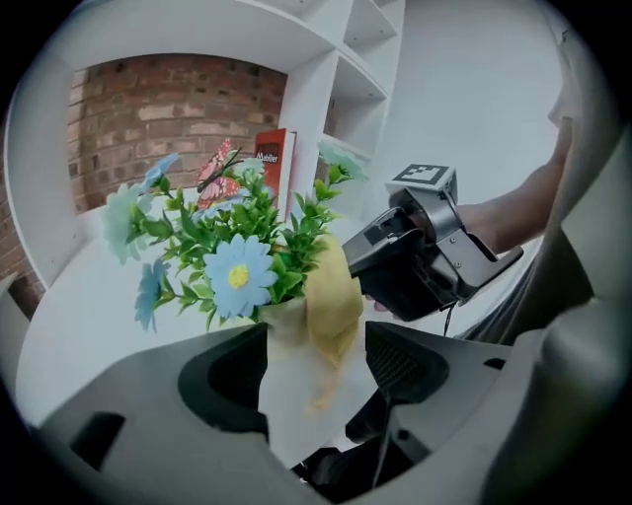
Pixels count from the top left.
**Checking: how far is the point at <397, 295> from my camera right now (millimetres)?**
Around 148 millimetres.

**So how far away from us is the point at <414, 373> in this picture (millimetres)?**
Around 44 millimetres.

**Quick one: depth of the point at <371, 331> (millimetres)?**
Maybe 78 millimetres.

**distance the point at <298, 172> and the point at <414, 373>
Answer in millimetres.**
It's about 462 millimetres.

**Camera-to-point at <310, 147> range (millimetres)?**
Depth: 343 millimetres.

